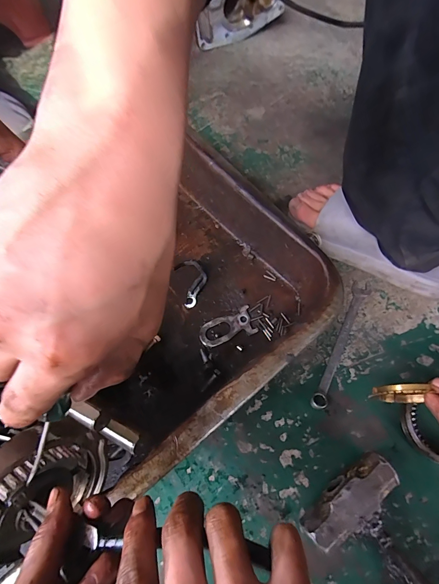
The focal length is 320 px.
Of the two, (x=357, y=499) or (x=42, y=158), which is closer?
(x=42, y=158)

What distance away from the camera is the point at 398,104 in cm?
26.4

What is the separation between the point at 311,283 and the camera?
15.17 inches

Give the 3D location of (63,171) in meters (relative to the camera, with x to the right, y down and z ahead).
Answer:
(-0.052, -0.039, 0.113)

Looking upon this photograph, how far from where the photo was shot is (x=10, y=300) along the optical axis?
106 millimetres

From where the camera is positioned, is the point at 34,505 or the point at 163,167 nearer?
the point at 163,167

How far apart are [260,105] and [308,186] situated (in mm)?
215

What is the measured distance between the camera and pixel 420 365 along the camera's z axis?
1.322ft

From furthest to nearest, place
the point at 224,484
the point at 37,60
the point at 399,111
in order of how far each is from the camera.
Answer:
the point at 37,60, the point at 224,484, the point at 399,111

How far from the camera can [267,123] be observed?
63.1cm

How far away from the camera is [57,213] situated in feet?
0.366

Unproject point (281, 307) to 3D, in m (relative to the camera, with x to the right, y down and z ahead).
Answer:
(0.084, 0.024, 0.419)

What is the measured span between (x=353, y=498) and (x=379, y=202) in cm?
31.1

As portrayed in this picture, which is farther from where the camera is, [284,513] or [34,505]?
[284,513]

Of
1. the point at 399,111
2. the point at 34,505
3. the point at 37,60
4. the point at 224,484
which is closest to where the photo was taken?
the point at 34,505

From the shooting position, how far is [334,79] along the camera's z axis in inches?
27.24

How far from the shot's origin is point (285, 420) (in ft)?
1.219

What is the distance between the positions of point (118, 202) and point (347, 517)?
1.138ft

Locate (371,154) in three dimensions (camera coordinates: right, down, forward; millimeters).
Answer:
(139, -123, 298)

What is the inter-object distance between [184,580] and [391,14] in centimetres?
32.6

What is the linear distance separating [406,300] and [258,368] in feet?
0.940

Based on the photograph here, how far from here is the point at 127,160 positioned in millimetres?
119

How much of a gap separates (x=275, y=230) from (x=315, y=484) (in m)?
0.301
